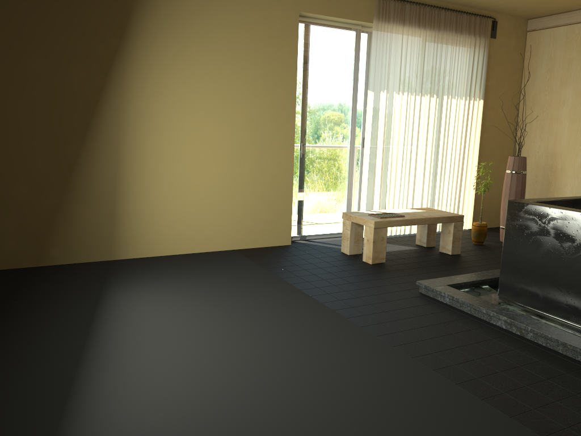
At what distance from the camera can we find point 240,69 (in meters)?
4.69

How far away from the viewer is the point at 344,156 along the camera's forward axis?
18.3ft

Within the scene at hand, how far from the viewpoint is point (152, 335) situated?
9.43ft

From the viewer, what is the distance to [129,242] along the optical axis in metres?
4.46

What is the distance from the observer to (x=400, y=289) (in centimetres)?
386

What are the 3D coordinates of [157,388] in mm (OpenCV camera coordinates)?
(-607, 812, 2294)

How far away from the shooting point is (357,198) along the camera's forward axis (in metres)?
5.79

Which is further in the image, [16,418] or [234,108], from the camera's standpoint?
[234,108]

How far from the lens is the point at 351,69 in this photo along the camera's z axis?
5.45m

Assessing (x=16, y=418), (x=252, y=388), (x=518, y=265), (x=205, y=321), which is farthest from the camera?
(x=518, y=265)

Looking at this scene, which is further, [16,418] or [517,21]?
[517,21]

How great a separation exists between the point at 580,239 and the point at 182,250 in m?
3.23

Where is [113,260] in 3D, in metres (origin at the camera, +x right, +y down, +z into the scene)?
(-1.56, 0.44, 4.41)

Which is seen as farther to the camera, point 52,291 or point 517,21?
point 517,21

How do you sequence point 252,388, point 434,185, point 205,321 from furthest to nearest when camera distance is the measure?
point 434,185, point 205,321, point 252,388

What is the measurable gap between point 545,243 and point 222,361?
7.26 ft

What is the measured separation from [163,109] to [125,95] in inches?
13.2

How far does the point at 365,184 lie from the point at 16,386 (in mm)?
3987

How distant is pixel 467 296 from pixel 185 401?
2.15 m

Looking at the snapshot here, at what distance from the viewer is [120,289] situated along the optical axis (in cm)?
365

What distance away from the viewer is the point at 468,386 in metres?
2.41

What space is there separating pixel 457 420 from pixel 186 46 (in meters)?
3.65

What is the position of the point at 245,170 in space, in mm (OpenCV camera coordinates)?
(-437, -385, 4871)
